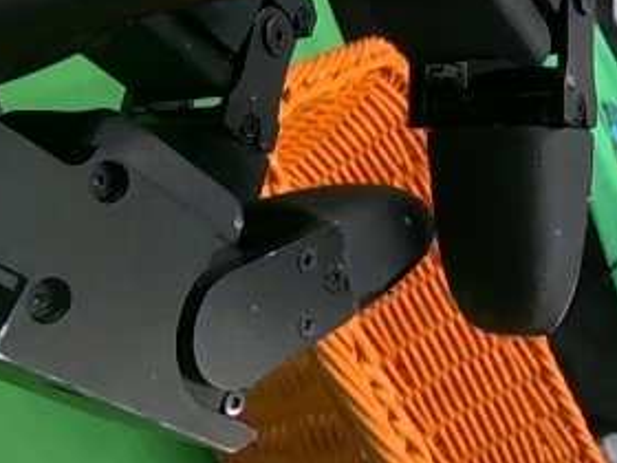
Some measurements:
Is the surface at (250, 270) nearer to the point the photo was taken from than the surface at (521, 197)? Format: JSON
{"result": true}
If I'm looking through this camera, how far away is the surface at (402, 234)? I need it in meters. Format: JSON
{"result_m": 0.139}
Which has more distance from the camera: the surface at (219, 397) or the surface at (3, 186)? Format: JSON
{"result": "surface at (219, 397)"}
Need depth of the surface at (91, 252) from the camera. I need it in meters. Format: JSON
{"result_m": 0.091}
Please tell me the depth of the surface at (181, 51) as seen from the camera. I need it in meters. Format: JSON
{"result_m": 0.125}
